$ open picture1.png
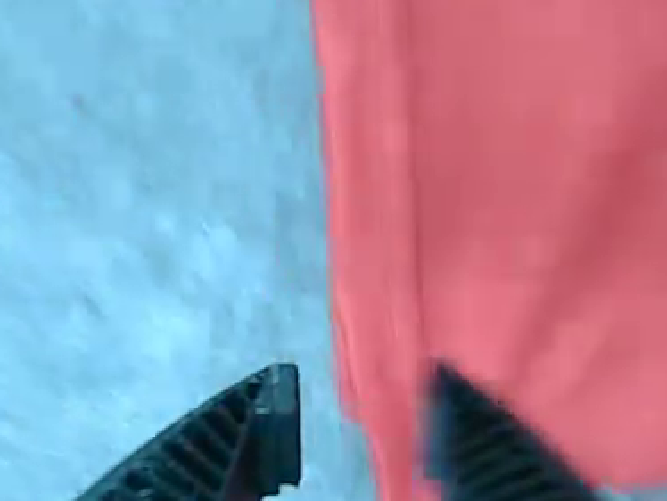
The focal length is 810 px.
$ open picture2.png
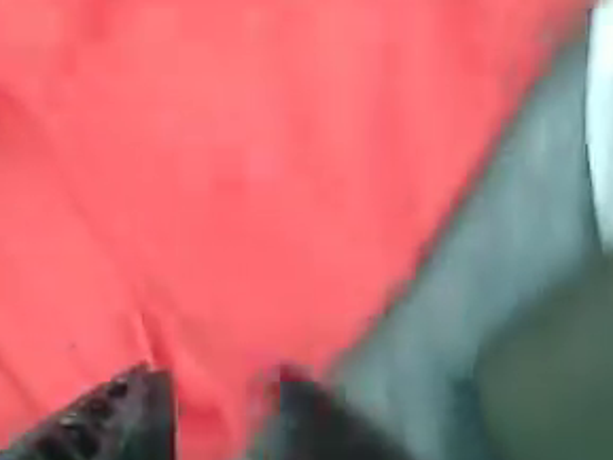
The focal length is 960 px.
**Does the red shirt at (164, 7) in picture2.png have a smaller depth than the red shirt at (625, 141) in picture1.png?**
nope

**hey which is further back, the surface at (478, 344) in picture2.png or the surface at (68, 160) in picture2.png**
the surface at (478, 344) in picture2.png

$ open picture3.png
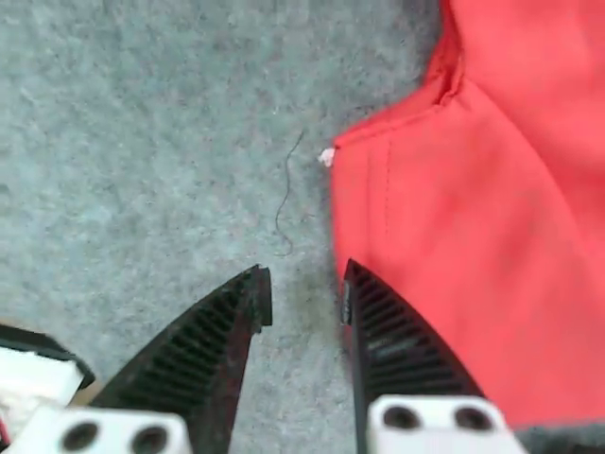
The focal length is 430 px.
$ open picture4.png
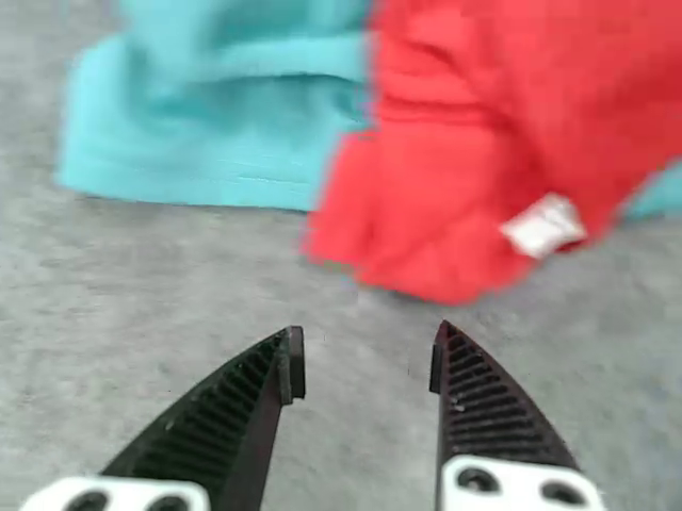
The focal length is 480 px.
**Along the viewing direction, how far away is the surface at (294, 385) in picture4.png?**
about 121 mm

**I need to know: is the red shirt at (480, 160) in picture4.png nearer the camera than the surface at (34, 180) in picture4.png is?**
yep

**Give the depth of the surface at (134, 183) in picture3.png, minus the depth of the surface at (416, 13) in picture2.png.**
-77 mm

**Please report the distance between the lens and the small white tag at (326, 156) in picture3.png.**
about 138 mm

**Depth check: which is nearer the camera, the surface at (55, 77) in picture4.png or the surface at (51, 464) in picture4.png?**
the surface at (55, 77) in picture4.png

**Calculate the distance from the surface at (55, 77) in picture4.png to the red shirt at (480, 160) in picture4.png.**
about 138 mm

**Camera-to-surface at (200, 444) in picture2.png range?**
about 199 mm

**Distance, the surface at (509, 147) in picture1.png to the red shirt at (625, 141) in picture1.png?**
about 24 mm

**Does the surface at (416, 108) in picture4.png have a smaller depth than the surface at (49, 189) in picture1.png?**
yep

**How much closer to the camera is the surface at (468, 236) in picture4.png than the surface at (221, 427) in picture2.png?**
45 mm

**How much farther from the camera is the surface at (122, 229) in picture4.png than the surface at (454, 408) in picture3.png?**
96 mm

